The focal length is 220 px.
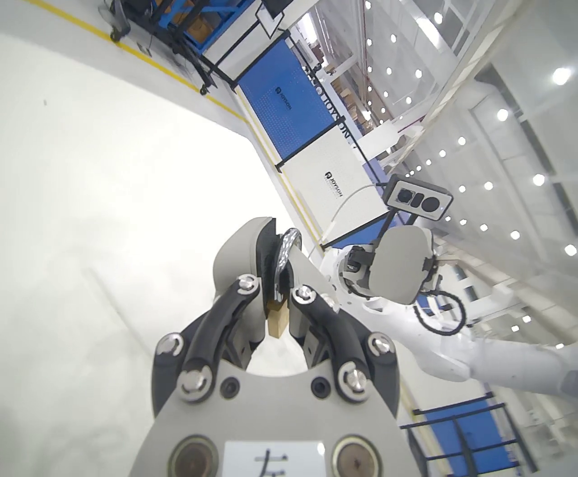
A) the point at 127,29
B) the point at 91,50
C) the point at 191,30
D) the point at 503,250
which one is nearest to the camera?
the point at 91,50

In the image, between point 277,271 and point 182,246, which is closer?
point 277,271

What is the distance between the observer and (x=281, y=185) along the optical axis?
3017 mm

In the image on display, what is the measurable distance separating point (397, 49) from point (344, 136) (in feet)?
14.541

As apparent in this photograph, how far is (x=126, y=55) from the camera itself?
146.4 cm

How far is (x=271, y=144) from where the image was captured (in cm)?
309.5

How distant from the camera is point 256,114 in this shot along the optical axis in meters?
3.052

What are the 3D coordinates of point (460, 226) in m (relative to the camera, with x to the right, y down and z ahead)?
(5.252, -0.379, 6.084)

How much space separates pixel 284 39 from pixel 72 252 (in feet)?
11.888

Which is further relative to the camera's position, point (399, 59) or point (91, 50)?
point (399, 59)

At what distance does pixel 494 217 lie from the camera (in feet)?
17.248

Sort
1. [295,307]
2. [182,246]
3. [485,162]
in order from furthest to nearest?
1. [485,162]
2. [182,246]
3. [295,307]

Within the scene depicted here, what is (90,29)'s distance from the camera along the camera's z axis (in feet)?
4.070

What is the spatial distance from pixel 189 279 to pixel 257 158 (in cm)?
53.7

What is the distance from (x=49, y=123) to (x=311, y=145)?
3003 millimetres

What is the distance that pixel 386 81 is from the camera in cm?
585.7

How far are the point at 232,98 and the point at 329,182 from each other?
179.3 centimetres

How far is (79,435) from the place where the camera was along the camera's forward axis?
0.452 ft

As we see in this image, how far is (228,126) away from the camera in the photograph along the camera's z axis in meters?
2.486

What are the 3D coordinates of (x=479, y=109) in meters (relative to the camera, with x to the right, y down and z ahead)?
(4.254, -2.786, 4.269)

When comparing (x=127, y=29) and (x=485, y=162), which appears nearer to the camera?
(x=127, y=29)

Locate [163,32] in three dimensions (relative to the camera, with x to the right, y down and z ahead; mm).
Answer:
(-1073, -1893, 1822)

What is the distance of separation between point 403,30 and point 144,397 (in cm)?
705.7
